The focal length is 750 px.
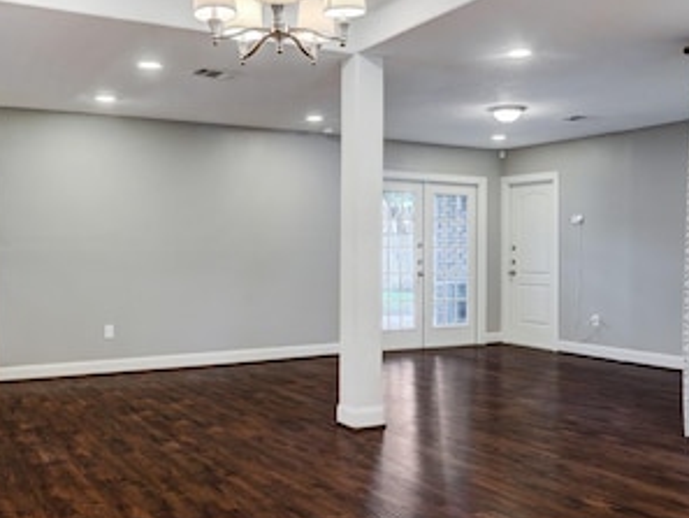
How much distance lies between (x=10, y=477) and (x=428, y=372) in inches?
166

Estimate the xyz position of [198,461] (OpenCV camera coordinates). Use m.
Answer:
(-0.83, 1.14, 4.20)

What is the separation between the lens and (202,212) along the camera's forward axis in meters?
7.59

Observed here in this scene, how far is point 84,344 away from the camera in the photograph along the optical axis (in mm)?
6993

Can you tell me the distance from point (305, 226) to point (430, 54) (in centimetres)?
353

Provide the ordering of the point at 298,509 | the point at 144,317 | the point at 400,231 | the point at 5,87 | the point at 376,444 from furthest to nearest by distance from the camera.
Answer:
the point at 400,231 > the point at 144,317 > the point at 5,87 > the point at 376,444 > the point at 298,509

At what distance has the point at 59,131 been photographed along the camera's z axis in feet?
22.8

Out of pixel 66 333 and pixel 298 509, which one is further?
pixel 66 333

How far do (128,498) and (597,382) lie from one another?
4612mm

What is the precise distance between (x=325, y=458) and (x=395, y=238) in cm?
483

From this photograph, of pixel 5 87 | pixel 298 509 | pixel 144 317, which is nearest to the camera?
pixel 298 509

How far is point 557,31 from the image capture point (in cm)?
445

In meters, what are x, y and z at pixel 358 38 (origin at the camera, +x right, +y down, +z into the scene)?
(0.09, -1.43, 4.87)

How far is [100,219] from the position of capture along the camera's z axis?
7.09m

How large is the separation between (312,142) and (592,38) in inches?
161

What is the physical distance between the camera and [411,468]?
13.3 feet

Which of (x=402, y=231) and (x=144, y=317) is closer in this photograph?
(x=144, y=317)

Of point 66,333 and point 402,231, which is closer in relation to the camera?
point 66,333

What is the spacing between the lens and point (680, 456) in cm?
433

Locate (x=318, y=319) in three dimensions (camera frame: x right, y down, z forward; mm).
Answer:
(-288, 667, 8257)

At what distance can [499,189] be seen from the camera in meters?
9.57

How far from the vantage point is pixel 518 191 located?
9.40m

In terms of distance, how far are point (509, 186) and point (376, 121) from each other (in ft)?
15.9
